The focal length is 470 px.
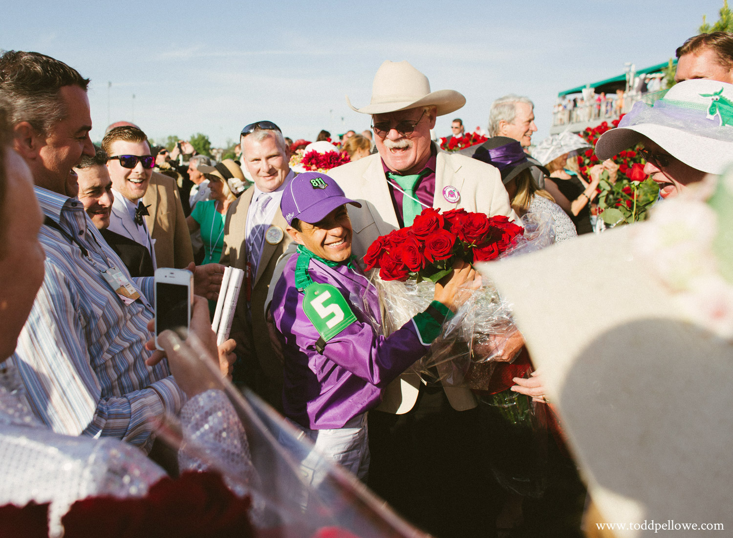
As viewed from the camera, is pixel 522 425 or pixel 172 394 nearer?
pixel 172 394

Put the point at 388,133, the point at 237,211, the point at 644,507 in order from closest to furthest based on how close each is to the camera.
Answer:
the point at 644,507 < the point at 388,133 < the point at 237,211

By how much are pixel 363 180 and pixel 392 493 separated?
2.13 metres

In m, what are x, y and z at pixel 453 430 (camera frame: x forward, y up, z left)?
(3.06, -1.05, -0.56)

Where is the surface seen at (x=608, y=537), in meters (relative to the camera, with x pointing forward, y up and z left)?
(0.93, -0.53, -0.48)

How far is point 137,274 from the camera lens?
3.45 metres

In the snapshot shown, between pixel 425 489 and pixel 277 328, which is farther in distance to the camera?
pixel 425 489

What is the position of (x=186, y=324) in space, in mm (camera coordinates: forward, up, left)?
(1440, -167, 548)

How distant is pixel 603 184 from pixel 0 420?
6.39 metres

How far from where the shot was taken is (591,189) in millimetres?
6078

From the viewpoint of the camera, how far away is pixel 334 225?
2.53 metres

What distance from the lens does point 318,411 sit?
2480 mm

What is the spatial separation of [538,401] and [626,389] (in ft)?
6.68

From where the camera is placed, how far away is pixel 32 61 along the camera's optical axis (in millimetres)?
1972

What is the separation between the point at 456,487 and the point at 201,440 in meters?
2.74

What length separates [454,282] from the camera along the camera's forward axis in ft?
7.07

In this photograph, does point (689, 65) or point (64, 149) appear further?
point (689, 65)

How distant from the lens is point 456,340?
7.18ft

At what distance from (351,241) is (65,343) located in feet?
4.81

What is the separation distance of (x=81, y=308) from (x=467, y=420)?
227cm

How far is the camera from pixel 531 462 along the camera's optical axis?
2.62 m

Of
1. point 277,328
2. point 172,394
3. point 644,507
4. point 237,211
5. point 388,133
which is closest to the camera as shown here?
point 644,507

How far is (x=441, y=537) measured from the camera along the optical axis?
3029mm
